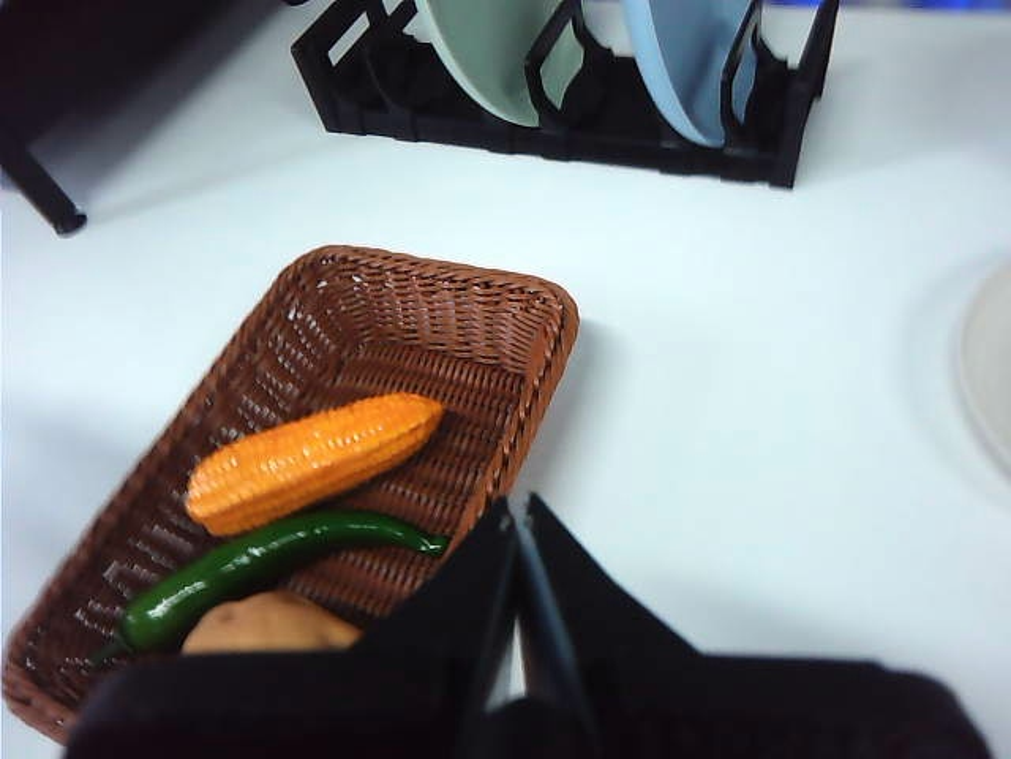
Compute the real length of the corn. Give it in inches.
5.4
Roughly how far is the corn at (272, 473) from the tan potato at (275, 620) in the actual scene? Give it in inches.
3.1
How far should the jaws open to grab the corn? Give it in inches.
1.7
